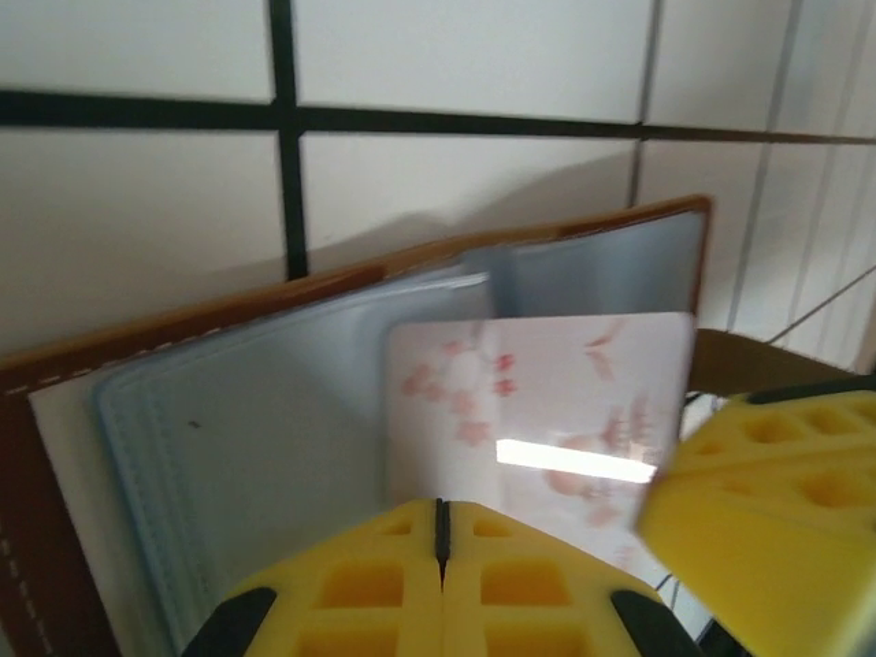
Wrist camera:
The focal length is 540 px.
(1) How far off is the half-out floral card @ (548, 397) from the fingertips in each gripper direction, in cm? Round it.
Solution: 2cm to the right, 2cm up, 2cm forward
(2) Does the pockets lie left or right of the jaws?
Solution: Left
(3) Please tell me the depth of the pockets as seen from the camera. Report lengths in cm. Round it.
Solution: Approx. 8cm
